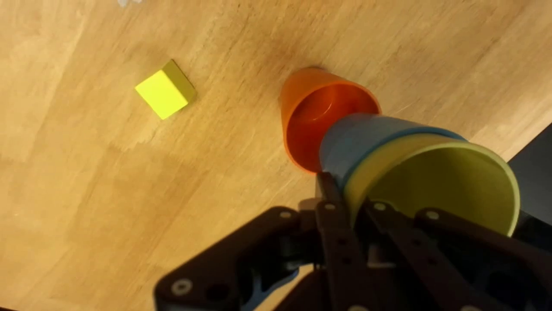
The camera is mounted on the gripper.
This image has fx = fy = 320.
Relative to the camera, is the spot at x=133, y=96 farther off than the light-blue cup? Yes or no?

Yes.

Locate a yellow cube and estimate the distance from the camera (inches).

x=163, y=93, 10 inches

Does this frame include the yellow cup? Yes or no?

Yes.

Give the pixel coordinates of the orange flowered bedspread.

No orange flowered bedspread in view.

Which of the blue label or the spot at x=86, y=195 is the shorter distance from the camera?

Not in this picture.

